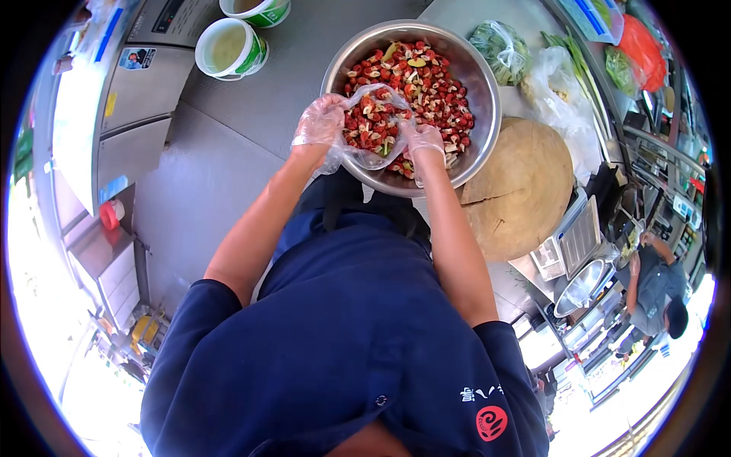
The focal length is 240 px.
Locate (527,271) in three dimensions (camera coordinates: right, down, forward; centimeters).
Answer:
(90.5, 27.6, 105.1)

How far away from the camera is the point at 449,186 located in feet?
1.234

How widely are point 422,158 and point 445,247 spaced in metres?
0.160

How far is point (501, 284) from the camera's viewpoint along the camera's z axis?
1.929 m

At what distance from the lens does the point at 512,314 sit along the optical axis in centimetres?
196.1

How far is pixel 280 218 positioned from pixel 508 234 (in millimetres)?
587

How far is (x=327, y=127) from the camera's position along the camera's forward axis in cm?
34.2

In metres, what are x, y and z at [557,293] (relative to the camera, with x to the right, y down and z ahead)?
(0.940, 0.349, 0.811)

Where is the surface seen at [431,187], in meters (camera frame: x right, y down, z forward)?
(0.117, -0.060, 0.390)

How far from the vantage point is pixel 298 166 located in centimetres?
33.8

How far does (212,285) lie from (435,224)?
347 millimetres

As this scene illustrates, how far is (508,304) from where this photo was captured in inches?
74.68

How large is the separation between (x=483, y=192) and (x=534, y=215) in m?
0.215

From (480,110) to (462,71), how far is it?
0.110 metres

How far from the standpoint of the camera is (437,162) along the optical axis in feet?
1.266

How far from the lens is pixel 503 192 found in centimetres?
51.6

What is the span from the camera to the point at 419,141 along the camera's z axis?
0.408 metres
